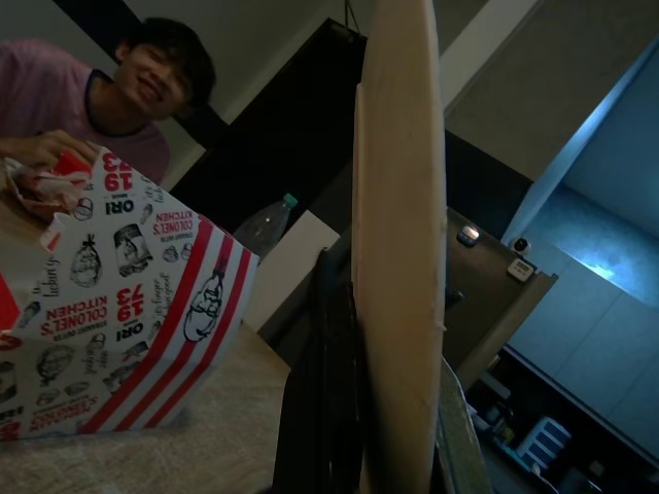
closest to lens, the red-striped box at (113,309) or the counter at (154,454):
red-striped box
spatial distance the spot at (391,385) to the plate at (400,248) (cm):
2.2
distance the red-striped box at (113,309) to the spot at (189,480) (cm):
16.9
additional distance the spot at (258,404) beyond the spot at (391,385) (cm):
51.6
